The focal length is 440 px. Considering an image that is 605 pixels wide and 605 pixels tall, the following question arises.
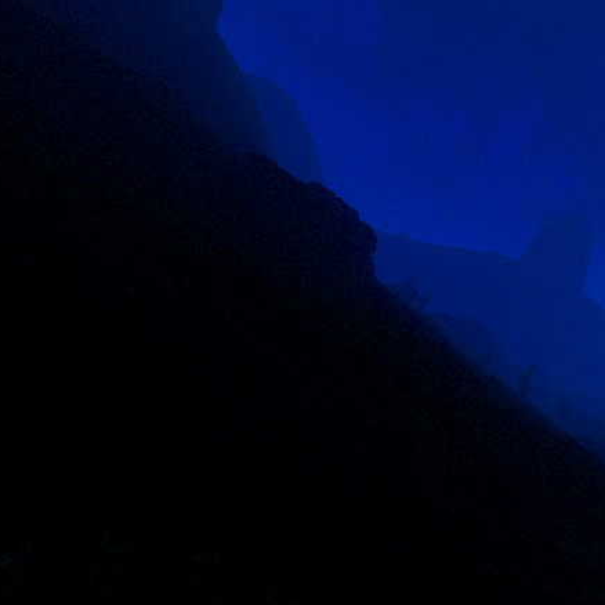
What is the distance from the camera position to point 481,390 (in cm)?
2605

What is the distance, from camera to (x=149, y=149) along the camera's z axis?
24.5m

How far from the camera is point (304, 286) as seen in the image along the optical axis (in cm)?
2484

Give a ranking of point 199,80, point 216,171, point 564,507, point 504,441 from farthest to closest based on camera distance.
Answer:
1. point 199,80
2. point 216,171
3. point 504,441
4. point 564,507

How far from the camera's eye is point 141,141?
24.3m

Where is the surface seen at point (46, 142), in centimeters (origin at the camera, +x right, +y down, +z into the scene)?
(-1048, -658, 1858)

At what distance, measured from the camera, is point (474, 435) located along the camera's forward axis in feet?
56.1

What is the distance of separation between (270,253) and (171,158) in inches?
304

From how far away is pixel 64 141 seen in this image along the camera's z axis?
19.7m

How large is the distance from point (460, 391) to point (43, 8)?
1401 inches

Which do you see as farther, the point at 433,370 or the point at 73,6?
the point at 73,6

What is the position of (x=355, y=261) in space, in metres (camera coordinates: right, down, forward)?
(4.74, -3.63, 38.63)

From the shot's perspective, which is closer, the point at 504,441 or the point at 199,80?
the point at 504,441

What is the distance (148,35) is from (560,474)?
4824 cm

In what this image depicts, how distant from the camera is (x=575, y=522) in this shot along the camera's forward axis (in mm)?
16371

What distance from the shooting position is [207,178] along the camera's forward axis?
27539 millimetres

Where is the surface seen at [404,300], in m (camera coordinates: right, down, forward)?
(14.86, -0.38, 63.64)

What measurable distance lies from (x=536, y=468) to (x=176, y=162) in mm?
23793

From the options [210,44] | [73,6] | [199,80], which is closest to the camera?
[73,6]

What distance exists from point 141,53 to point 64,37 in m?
17.4

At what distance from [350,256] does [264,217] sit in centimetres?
1202

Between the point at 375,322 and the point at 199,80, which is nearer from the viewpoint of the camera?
the point at 375,322

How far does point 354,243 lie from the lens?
38558mm
